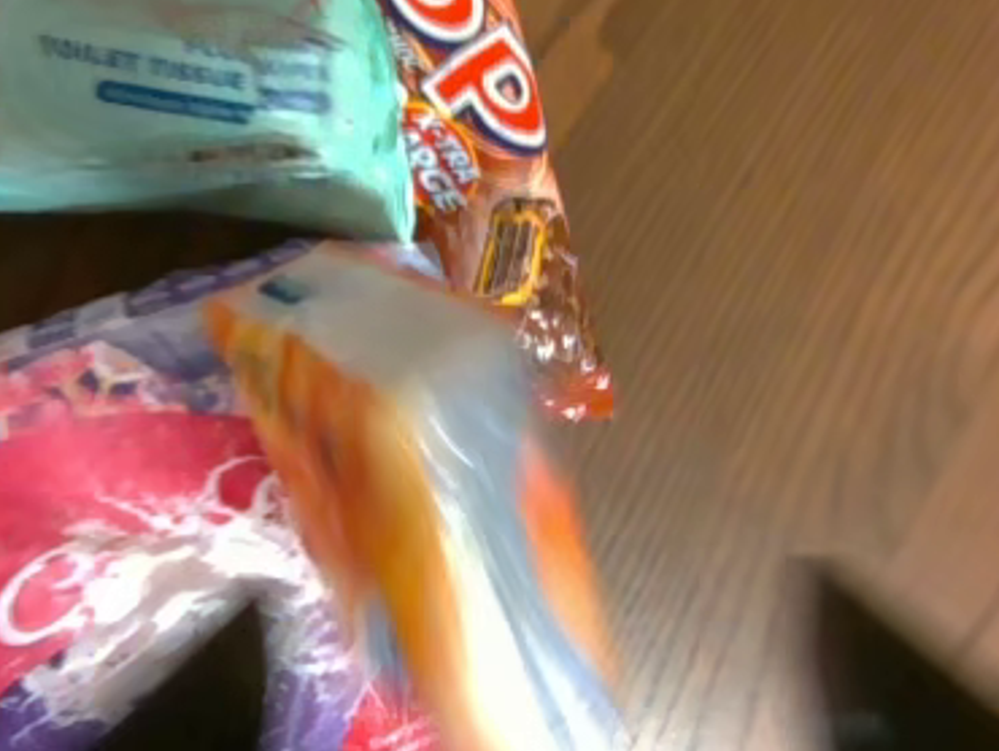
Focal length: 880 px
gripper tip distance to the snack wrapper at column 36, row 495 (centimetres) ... 11
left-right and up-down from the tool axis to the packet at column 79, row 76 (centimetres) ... left: 9, then up: 4
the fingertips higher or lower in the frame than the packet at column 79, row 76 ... lower
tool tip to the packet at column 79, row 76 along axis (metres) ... 0.12
